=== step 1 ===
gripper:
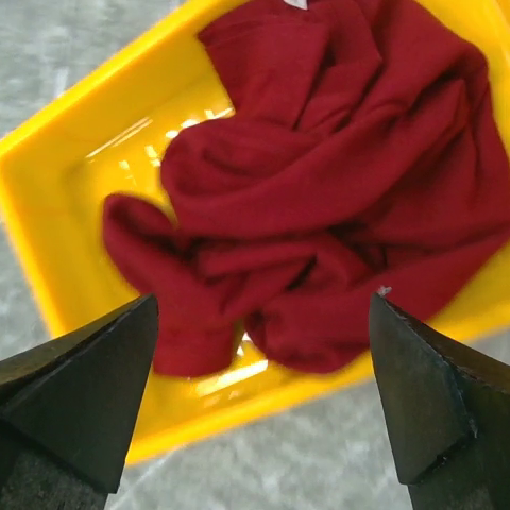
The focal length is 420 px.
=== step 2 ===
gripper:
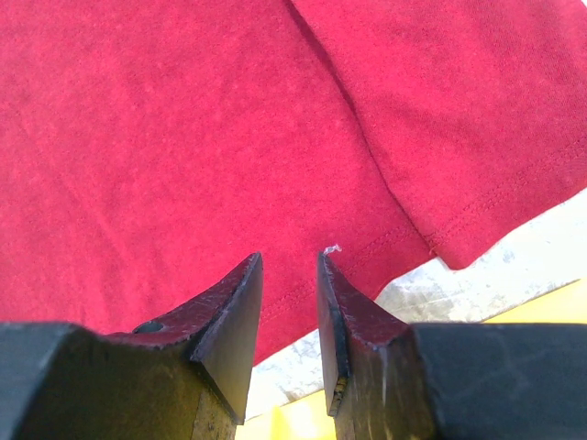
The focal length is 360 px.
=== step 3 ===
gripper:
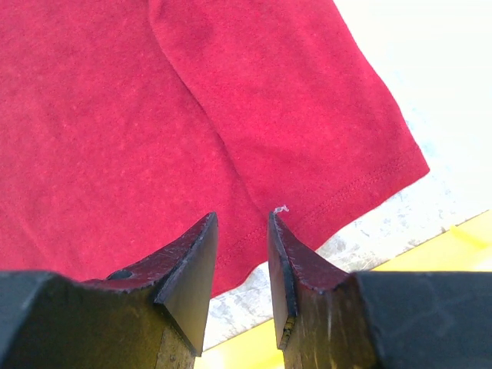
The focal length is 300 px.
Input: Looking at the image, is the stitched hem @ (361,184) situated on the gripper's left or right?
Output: It's right for the stitched hem @ (361,184).
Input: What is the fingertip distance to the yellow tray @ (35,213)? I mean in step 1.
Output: About 0.248 meters.
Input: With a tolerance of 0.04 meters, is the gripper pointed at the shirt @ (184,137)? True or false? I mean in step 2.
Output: False.
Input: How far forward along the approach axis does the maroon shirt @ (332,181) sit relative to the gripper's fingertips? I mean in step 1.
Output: 0.083 meters along the approach axis.
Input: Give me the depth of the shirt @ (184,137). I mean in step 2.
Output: It's 0.190 meters away.
